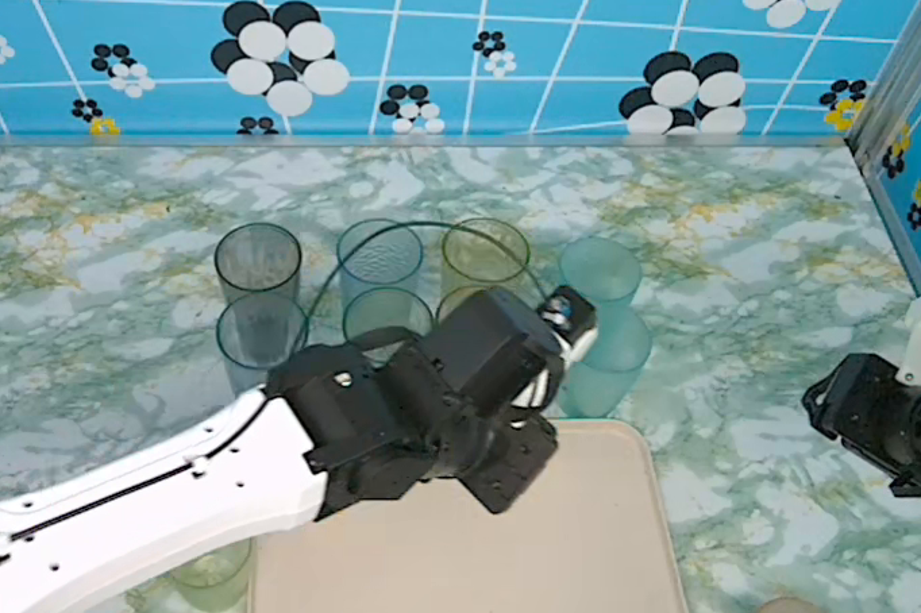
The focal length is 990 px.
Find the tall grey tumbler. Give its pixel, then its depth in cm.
(276, 258), 96.8 cm
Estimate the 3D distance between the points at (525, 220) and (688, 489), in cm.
34.8
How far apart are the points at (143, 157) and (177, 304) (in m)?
0.223
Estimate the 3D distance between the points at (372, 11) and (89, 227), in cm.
40.7
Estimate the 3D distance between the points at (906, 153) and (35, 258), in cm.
104.0
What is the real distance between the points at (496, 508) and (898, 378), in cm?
32.1
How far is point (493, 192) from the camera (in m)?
1.184
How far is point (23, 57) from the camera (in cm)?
117.1
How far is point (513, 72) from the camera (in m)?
1.197
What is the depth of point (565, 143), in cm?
123.3
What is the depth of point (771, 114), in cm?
124.4
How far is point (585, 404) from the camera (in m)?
0.961
